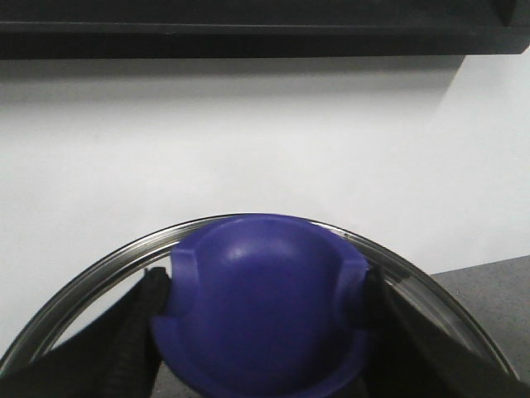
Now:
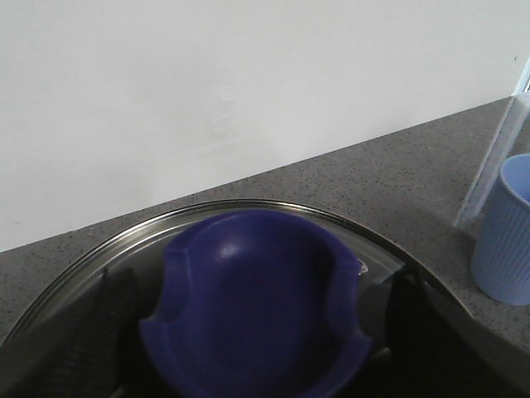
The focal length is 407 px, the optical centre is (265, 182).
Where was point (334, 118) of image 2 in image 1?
[440, 244]
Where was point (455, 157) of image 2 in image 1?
out of view
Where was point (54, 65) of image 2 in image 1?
[244, 196]
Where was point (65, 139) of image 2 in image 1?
hidden
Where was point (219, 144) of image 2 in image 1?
hidden
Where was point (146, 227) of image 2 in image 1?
moved
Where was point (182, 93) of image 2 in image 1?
[322, 217]
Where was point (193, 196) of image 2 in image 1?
hidden
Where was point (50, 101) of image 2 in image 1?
hidden
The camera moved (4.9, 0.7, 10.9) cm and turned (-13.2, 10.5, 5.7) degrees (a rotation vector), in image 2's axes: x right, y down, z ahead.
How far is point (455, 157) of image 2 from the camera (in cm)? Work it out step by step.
In image 1: out of view, so can't triangulate
Depth by eye ≈ 48.9 cm
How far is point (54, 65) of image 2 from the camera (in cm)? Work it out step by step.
In image 1: (244, 196)
Lens distortion: small
With the camera's turn undone = (244, 196) rotated by (13.2, -10.5, -5.7) degrees = (163, 106)
Parallax in x = 163 - 54 = 109 px
Pixels from centre = 163 - 265 = -102 px
Depth = (focal length * move right - pixels from centre * move ahead) / parallax = (407 * 4.9 - (-102) * 10.9) / 109 = (1994.3 - (-1111.8)) / 109 = 3106.1 / 109 = 28.5 cm
